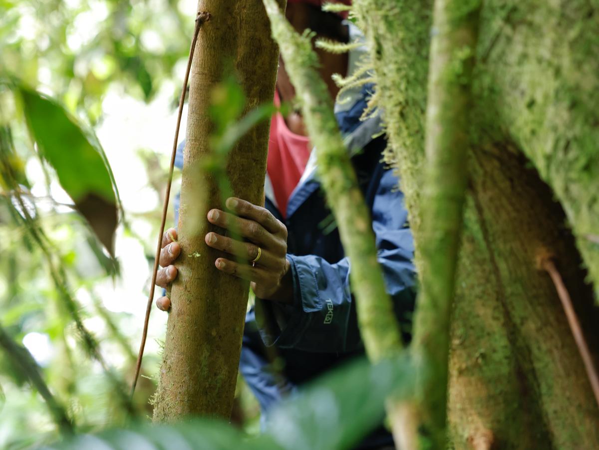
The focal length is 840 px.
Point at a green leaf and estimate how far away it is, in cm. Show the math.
Position in the image: (73, 162)
Opposite edges: (21, 86), (111, 253)
Apparent size = √((111 − 21)² + (253 − 86)²) = 190 px
True size ≈ 19.7 cm
Distance from the camera = focal length × true size / apparent size = 840 × 19.7 / 190 = 87.1 cm
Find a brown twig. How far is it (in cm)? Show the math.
Position in the image: (200, 20)
Opposite edges: (131, 395), (200, 11)
Apparent size = √((200 − 131)² + (395 − 11)²) = 390 px
True size ≈ 61.0 cm
Distance from the camera = focal length × true size / apparent size = 840 × 61.0 / 390 = 131.4 cm
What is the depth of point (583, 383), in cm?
102.3
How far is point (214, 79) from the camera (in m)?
1.314
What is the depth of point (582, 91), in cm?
92.9
